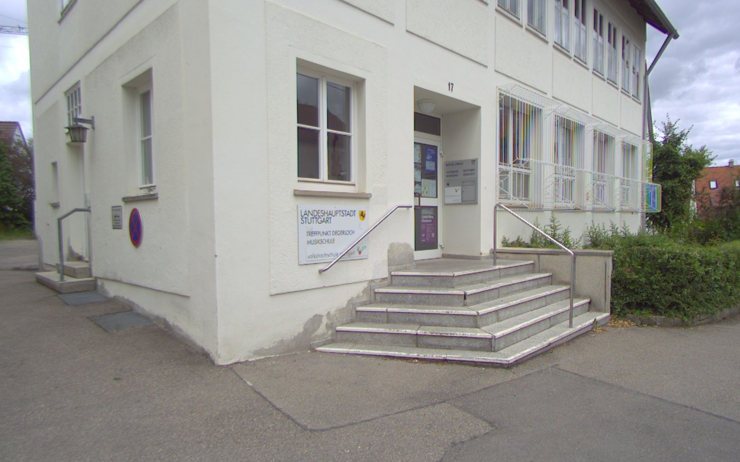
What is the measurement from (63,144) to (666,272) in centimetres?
1060

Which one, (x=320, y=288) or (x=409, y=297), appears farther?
(x=409, y=297)

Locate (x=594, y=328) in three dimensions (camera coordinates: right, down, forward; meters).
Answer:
(3.19, 1.34, 6.26)

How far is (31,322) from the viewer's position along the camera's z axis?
5362mm

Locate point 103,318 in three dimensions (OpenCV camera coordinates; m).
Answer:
(-3.33, 1.05, 5.68)

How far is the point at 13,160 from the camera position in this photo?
33.8 metres

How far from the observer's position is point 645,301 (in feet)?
23.6

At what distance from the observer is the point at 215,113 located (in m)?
4.38

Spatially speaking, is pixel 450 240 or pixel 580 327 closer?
pixel 580 327

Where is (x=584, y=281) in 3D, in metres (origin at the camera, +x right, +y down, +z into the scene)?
(3.44, 0.77, 7.08)

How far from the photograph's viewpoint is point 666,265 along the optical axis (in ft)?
23.3

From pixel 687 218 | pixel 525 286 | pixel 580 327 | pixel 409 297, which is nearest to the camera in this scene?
pixel 409 297

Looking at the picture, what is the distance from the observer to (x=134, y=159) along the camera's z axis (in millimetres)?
6162

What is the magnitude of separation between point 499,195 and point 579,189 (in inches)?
144

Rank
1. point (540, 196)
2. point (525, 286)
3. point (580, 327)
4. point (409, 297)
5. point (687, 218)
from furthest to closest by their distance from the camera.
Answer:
point (687, 218) → point (540, 196) → point (525, 286) → point (580, 327) → point (409, 297)

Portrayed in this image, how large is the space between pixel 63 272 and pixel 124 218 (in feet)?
9.19

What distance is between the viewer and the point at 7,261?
43.3 ft

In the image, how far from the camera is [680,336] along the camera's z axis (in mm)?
6116

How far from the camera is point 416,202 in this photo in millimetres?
7716

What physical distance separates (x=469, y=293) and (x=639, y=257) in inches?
139

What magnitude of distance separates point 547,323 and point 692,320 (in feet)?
10.6

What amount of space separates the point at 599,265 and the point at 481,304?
264 cm
